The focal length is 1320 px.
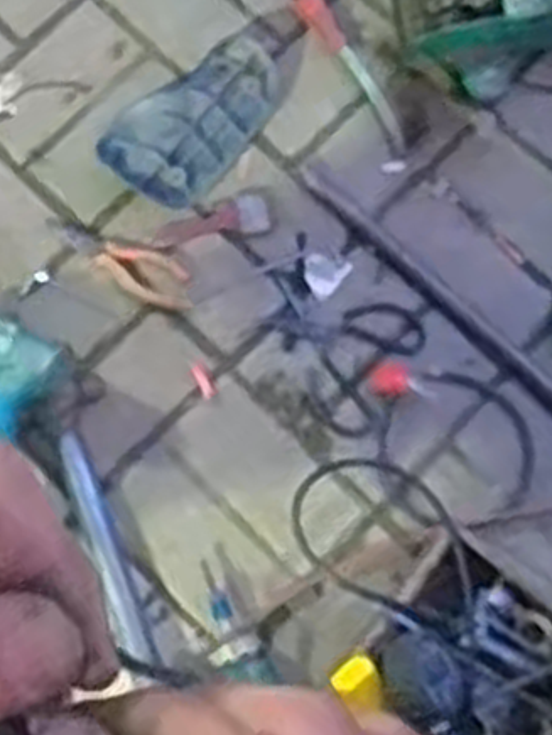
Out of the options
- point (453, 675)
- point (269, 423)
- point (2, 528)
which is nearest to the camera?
point (2, 528)

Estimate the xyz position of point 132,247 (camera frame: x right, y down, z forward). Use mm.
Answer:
(-143, -120, 1310)

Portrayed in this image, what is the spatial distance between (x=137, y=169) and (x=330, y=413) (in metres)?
0.305

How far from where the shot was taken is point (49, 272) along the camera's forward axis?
1.303 meters

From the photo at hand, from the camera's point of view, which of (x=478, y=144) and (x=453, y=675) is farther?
(x=478, y=144)

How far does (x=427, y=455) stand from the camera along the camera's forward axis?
1.306 metres

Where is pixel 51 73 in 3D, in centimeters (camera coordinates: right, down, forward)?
(-23.3, -30.6, 134.8)

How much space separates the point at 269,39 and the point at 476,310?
349mm

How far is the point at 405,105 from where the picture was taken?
4.466ft

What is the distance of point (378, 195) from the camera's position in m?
1.342

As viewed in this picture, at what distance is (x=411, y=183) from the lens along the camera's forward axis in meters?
1.351

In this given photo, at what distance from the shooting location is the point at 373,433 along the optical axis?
51.16 inches

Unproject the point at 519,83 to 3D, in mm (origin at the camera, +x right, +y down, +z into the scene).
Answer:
(246, -290, 1365)

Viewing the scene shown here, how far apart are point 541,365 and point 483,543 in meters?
0.196

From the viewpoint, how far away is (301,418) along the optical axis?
4.243ft

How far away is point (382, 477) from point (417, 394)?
8.9 cm

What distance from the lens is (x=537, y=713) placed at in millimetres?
1214

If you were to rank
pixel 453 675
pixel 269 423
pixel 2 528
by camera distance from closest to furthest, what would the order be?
pixel 2 528 → pixel 453 675 → pixel 269 423

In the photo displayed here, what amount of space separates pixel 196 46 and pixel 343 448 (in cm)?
44.2

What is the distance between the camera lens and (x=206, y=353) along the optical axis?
1.296 m

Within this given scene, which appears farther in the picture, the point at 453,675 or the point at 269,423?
the point at 269,423

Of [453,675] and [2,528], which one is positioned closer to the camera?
[2,528]

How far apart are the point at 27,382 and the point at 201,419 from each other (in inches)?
7.07
